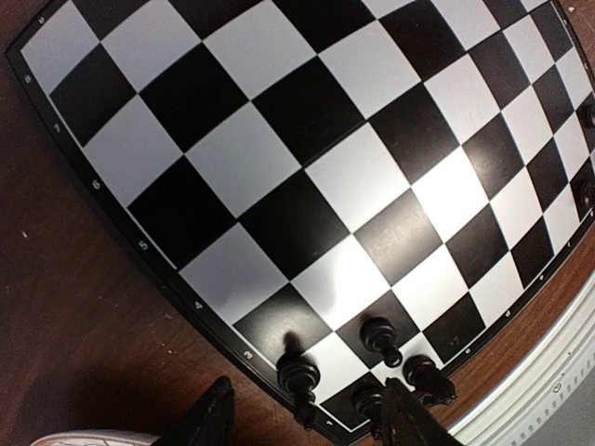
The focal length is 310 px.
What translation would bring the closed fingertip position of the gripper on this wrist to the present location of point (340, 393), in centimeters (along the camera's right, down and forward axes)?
(1.6, 2.8, 4.9)

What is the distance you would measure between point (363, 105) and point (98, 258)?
13.6 cm

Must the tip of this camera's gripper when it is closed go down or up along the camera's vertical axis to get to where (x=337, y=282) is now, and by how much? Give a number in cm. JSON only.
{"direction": "up", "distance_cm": 3.2}

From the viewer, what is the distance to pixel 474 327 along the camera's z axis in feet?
0.478

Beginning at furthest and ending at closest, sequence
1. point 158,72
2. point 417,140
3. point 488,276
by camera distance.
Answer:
1. point 488,276
2. point 417,140
3. point 158,72

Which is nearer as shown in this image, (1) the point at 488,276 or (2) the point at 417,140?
(2) the point at 417,140

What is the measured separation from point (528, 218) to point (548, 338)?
127 mm

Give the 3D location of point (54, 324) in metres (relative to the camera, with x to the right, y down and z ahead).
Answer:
(-0.137, 0.051, 0.128)

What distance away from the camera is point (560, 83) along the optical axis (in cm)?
12.4

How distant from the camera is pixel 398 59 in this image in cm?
11.1

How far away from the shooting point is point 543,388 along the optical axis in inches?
7.76

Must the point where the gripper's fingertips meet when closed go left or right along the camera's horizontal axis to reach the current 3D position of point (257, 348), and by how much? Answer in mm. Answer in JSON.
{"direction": "left", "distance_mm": 22}

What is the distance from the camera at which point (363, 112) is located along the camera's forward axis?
0.373 feet

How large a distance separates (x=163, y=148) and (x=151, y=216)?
2.6cm

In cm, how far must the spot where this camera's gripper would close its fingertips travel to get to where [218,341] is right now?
5.0

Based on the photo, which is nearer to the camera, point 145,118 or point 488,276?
point 145,118

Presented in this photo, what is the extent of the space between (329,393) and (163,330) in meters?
0.088

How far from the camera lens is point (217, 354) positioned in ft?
0.474

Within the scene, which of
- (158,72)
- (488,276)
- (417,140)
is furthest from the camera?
(488,276)

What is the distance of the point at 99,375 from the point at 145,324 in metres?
0.052

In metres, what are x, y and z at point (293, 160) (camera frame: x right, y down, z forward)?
(-0.005, -0.027, 0.114)

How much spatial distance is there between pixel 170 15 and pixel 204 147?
2.26 inches

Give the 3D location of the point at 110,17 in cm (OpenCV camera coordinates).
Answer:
(-8.0, -8.8, 9.0)

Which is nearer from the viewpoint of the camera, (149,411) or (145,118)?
(145,118)

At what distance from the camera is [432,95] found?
116 mm

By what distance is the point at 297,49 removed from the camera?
0.105 meters

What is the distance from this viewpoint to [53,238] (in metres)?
0.119
